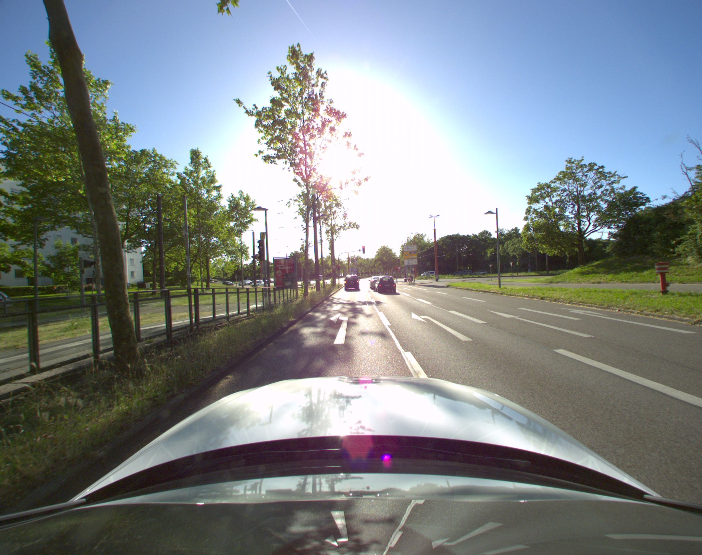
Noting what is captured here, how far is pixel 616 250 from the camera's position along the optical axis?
23053 mm

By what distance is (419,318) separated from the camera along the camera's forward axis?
30.7ft

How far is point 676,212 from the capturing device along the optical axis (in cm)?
1837

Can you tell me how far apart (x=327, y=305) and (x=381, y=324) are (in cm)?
607

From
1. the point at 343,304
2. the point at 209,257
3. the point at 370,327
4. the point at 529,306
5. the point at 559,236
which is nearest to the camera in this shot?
the point at 370,327

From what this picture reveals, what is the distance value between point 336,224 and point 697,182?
28.7m

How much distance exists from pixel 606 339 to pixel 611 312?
4.81 metres

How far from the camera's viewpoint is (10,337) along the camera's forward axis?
25.0 ft

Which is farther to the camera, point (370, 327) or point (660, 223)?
point (660, 223)

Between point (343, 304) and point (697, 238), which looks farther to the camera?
point (697, 238)

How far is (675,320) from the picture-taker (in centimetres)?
749

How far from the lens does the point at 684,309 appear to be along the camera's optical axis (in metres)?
7.78

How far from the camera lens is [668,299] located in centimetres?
909

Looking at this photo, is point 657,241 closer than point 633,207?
Yes

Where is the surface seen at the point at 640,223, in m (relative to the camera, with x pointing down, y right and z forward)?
(-4.22, 23.17, 21.40)

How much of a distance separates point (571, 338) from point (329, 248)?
97.1ft

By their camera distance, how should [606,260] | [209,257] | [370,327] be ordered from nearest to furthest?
1. [370,327]
2. [606,260]
3. [209,257]

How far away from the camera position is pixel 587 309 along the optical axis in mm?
10251

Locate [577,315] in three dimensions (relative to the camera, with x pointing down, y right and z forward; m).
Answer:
(1.33, 7.66, 9.06)

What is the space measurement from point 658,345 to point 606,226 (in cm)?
2421

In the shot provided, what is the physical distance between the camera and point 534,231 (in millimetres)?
27874

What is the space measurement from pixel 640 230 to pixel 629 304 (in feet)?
60.4

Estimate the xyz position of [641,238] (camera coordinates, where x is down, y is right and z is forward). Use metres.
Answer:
(-2.93, 22.36, 20.56)
